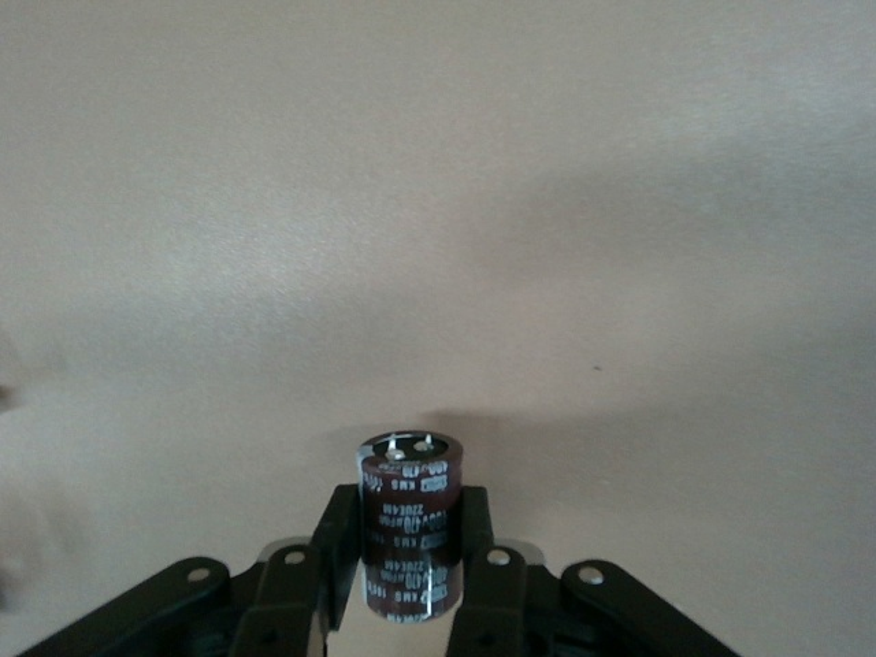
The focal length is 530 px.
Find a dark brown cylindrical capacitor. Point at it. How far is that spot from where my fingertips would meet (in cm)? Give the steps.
Where the fingertips would meet: pixel (409, 534), depth ~ 16.4 cm
Dark brown cylindrical capacitor: pixel (408, 468), depth ~ 13.6 cm
Ahead = object depth - fingertip depth = 13.6 - 16.4 = -2.8 cm
Right of the fingertips ~ 0.2 cm
Down from the fingertips ~ -2.8 cm
Distance = sqrt(ahead**2 + right**2 + down**2) = sqrt((-2.8)**2 + 0.2**2 + (-2.8)**2) = 4.0 cm
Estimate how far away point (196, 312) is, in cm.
18.7
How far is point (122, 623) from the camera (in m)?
0.094
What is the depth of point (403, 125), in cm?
16.6
